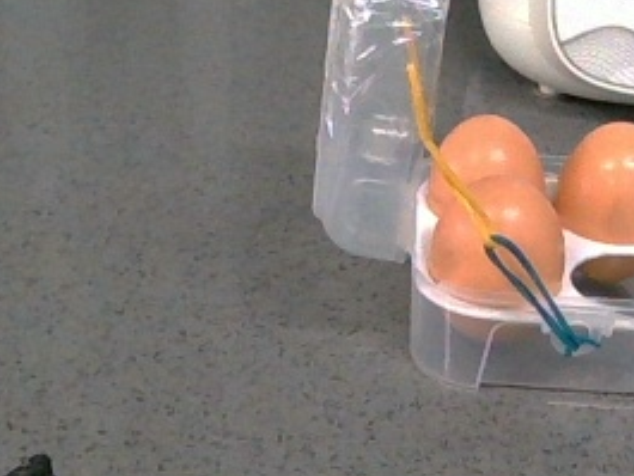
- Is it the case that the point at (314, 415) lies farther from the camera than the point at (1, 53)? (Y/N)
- N.
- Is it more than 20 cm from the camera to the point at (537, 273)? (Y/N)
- Y.
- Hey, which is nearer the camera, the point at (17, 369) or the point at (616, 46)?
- The point at (17, 369).
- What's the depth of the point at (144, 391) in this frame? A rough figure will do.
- 30 cm.
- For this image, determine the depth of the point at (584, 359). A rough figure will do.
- 29 cm.
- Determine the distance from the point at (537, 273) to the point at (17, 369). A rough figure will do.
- 17 cm.
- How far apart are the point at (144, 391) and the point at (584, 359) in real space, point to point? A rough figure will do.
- 14 cm.
